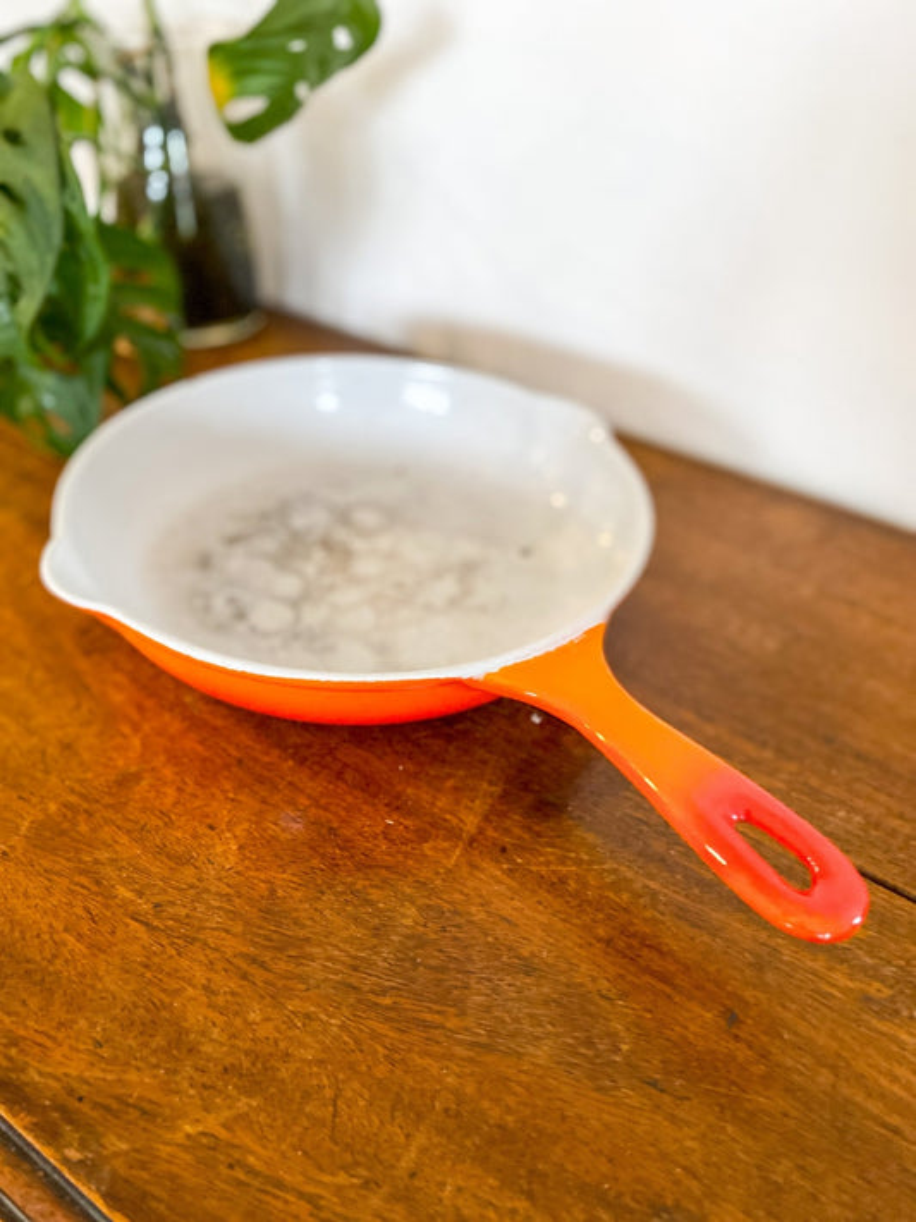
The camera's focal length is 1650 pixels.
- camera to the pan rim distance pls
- 585 millimeters
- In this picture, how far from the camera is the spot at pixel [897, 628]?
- 691 millimeters
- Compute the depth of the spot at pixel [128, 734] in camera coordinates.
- 633 millimeters
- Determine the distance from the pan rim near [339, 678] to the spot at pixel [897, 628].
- 251 millimeters
